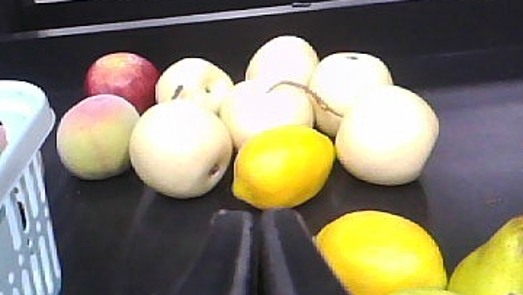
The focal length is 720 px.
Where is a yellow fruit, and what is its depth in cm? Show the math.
Position in the image: (285, 162)
Edges: (234, 167), (331, 167)
Size in pixels = 331 - 234 = 97 px
Physical size ≈ 7.9 cm
Depth = focal length × physical size / size in pixels = 720 × 7.9 / 97 = 58.6 cm
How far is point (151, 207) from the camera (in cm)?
61.3
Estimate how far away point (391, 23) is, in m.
0.797
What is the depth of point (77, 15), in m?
0.915
